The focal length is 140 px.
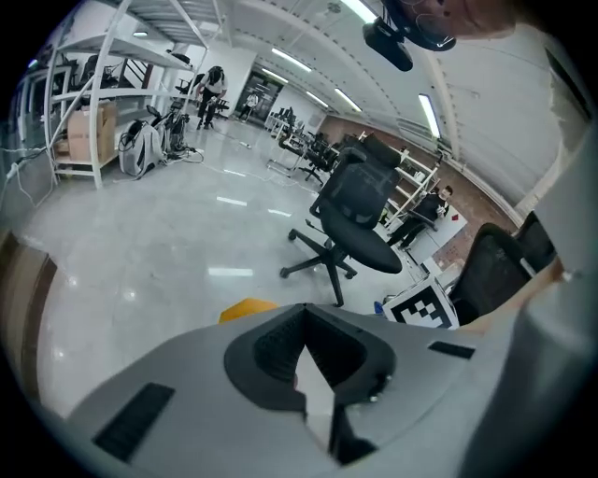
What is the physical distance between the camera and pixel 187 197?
0.85 meters

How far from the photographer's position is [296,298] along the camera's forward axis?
2.541 ft

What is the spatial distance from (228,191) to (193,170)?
1.505 ft

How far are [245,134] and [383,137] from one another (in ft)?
14.38

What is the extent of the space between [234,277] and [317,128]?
276.85 inches

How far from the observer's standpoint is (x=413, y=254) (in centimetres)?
286.5

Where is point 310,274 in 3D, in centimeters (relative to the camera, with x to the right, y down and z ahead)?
(6.7, 26.4, 95.8)

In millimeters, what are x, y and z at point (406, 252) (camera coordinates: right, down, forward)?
(2587, 380, 2965)

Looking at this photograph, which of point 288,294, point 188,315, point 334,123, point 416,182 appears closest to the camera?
point 188,315

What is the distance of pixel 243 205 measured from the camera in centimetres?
111.2

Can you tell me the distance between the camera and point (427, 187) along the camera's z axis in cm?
281.1

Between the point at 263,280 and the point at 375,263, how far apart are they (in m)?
0.59

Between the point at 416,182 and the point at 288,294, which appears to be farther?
the point at 416,182

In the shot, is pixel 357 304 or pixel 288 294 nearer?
pixel 288 294

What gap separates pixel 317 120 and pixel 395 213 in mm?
5164

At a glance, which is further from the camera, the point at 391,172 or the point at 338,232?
the point at 391,172

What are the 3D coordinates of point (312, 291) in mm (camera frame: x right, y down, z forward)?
(74, 350, 863)

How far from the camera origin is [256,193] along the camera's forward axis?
1.34 metres

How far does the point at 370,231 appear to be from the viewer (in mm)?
881

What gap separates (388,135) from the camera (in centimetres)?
369.6

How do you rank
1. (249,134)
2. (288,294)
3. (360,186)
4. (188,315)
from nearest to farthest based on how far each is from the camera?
1. (188,315)
2. (288,294)
3. (360,186)
4. (249,134)

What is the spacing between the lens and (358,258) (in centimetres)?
59.3

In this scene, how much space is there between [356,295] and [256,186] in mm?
1444
